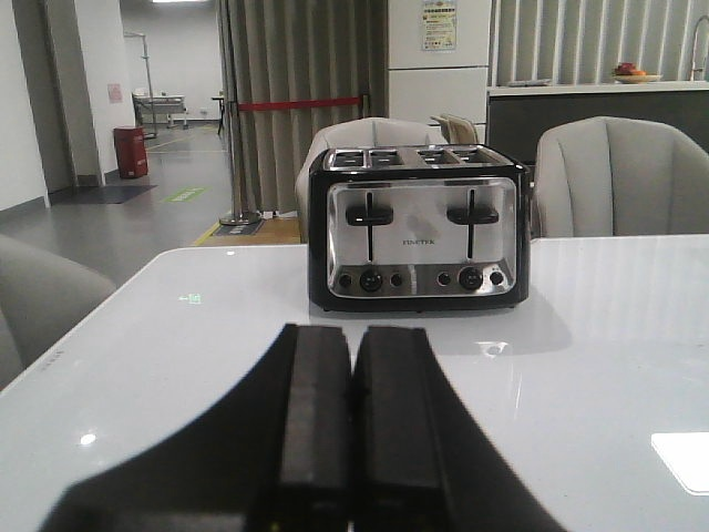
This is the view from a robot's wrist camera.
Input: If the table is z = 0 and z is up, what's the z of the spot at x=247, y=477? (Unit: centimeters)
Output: roughly 22.6 cm
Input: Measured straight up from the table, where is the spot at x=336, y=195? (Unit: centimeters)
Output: roughly 15.0 cm
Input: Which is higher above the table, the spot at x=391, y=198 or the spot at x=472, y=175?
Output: the spot at x=472, y=175
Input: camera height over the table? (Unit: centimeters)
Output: roughly 27.0 cm
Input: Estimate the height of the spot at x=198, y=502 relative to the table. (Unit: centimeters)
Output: roughly 22.8 cm
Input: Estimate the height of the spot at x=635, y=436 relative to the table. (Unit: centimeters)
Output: roughly 0.0 cm
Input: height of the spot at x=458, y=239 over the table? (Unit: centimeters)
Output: roughly 9.5 cm
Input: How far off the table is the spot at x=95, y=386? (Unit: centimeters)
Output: roughly 0.0 cm
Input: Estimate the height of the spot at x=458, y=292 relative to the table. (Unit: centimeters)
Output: roughly 3.5 cm
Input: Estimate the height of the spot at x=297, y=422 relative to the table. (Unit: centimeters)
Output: roughly 22.2 cm
